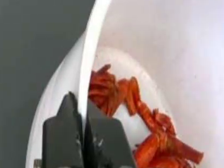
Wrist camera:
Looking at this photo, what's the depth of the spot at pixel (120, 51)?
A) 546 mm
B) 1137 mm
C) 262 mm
C)
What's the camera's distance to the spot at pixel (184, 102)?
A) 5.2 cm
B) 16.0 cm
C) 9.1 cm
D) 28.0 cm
D)
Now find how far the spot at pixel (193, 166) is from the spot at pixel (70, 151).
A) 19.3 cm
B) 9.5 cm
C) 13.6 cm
A)
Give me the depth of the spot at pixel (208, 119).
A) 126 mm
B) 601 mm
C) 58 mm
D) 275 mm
D)
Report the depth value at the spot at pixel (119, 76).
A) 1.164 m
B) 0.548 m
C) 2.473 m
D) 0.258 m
D)
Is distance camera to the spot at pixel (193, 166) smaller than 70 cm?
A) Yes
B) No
A)
